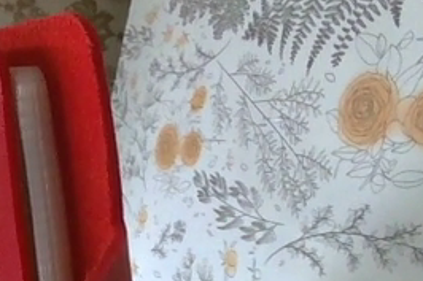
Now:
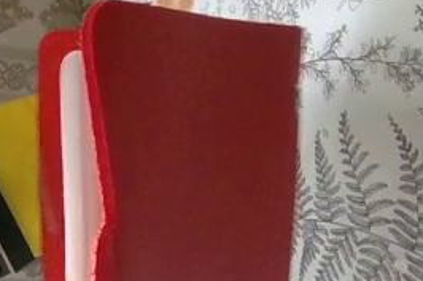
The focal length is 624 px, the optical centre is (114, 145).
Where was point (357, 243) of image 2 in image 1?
out of view
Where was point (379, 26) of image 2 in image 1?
[403, 212]
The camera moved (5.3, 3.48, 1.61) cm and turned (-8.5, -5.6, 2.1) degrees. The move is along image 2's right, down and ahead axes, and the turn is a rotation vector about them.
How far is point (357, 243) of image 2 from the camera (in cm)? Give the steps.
Match in image 1: out of view, so can't triangulate
Depth: about 26.8 cm
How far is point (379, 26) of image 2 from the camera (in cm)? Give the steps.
Match in image 1: (403, 212)
Lens distortion: small
With the camera's turn undone = (403, 212) rotated by (8.5, 5.6, -2.1) degrees = (480, 108)
Shift in x = 480 - 379 = 101 px
Pixels from centre = 480 - 114 = 366 px
Depth = (focal length * move right - pixels from centre * move ahead) / shift = (624 * 5.3 - 366 * 1.61) / 101 = (3307.2 - 589.26) / 101 = 2717.94 / 101 = 26.9 cm
